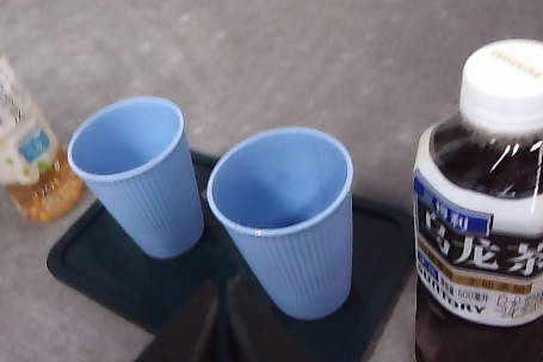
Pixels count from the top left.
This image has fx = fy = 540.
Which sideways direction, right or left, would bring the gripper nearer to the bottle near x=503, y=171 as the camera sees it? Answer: Right.
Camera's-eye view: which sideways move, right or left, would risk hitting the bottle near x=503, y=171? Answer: Right.
